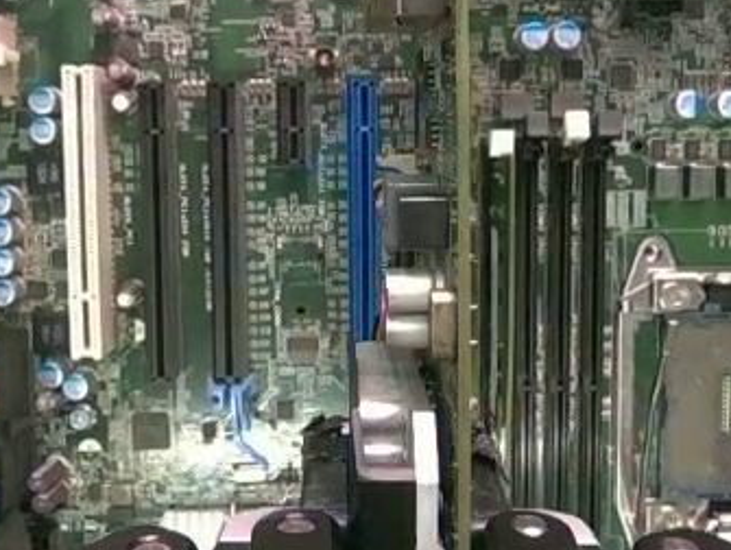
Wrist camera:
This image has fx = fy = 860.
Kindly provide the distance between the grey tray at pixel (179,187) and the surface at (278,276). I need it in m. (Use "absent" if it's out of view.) absent
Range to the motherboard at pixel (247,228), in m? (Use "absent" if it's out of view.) Maybe 0.261 m.
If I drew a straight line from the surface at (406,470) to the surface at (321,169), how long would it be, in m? That's roughly 0.155 m.
